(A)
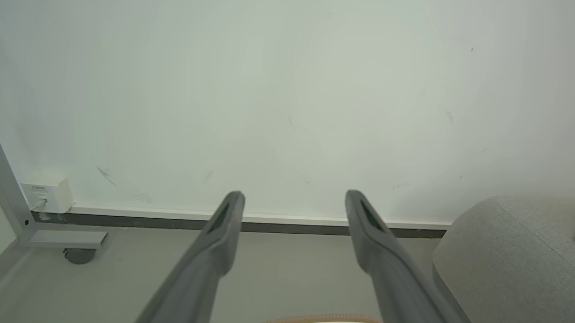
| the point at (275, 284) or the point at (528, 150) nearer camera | point at (275, 284) |
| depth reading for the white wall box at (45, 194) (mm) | 615 |
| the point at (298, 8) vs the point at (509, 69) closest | point at (298, 8) |
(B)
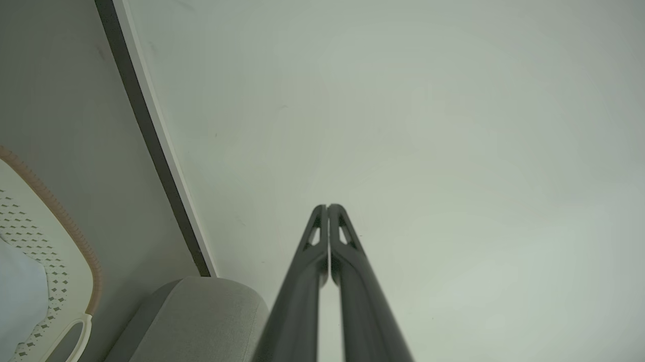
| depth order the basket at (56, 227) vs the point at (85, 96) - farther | point at (85, 96) |
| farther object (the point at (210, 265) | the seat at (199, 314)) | point at (210, 265) |
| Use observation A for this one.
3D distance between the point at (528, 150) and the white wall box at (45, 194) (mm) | 1361 |
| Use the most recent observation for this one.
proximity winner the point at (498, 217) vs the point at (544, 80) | point at (544, 80) |
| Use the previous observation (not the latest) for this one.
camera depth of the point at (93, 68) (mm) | 544 |
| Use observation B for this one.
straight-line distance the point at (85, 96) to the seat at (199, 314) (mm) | 525 |
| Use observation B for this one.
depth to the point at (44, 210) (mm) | 301 |
